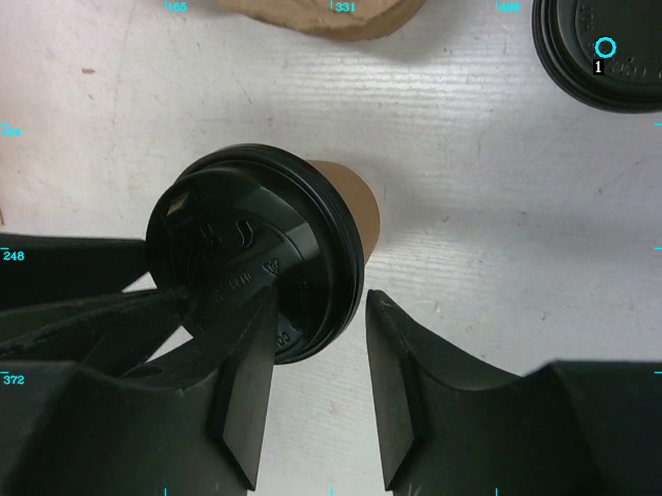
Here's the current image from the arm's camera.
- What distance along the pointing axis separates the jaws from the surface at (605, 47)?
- About 8.1 cm along the axis.
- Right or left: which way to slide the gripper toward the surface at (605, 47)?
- The answer is right.
